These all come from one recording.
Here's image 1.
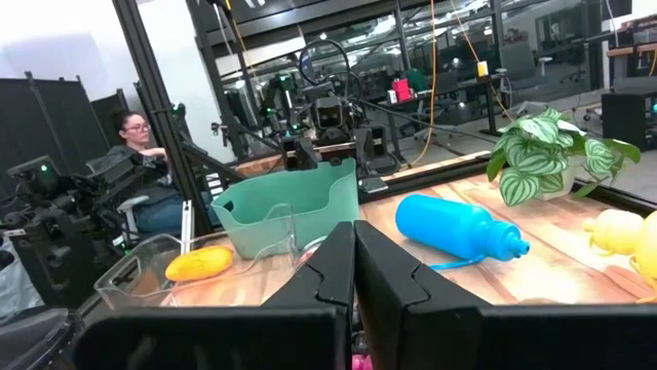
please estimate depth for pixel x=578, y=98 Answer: 4.07 m
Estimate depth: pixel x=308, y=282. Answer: 0.07 m
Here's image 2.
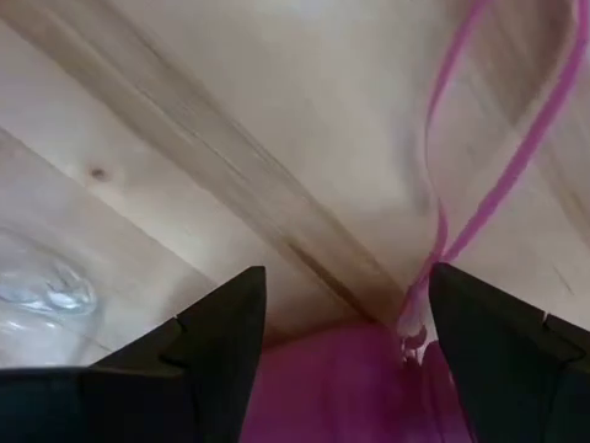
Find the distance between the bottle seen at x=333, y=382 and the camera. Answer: 0.12 m
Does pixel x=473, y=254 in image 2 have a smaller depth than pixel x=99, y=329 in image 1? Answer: no
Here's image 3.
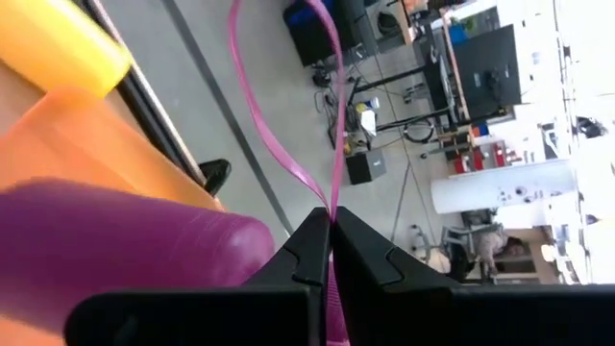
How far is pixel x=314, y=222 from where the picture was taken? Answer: 0.09 m
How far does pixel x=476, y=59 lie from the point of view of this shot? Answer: 2.63 m
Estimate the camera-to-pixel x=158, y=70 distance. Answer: 1.42 m
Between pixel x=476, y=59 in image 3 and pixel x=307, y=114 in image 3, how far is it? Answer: 1.52 m
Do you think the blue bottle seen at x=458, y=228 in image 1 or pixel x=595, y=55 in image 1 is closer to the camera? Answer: the blue bottle seen at x=458, y=228 in image 1
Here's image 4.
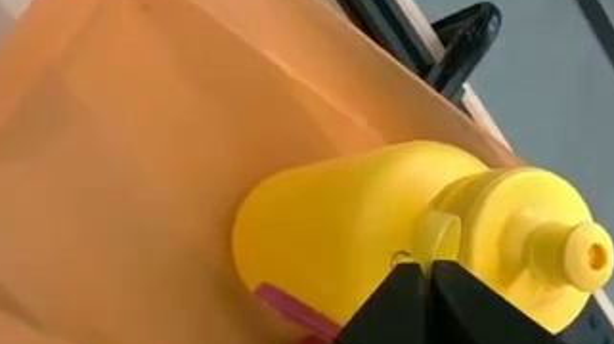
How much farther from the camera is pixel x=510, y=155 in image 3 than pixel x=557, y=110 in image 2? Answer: 4.99 m
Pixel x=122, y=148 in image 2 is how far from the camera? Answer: 0.12 m
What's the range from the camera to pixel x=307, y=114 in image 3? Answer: 2.51 m
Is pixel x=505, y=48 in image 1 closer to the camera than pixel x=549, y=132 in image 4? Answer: no
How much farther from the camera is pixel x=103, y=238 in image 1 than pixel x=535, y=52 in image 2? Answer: 0.71 m
